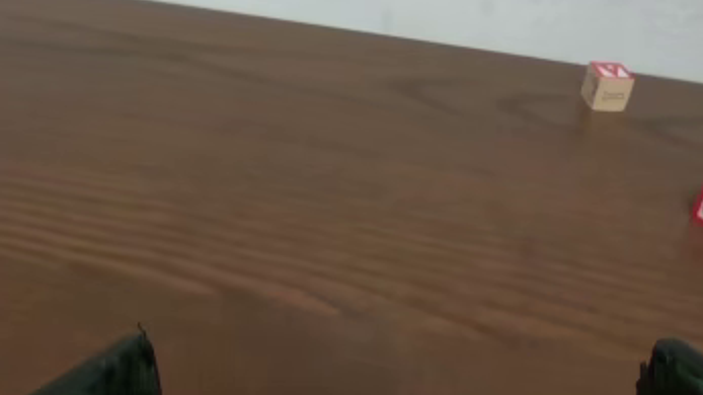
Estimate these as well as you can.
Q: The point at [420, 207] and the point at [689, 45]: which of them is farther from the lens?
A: Looks like the point at [689, 45].
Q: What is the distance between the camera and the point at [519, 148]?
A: The depth is 0.467 m.
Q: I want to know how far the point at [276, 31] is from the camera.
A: It's about 0.601 m away.
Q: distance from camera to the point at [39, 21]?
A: Somewhere near 0.578 m.
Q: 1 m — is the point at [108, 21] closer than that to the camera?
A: Yes
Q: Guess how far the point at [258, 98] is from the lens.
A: Estimated at 0.498 m.
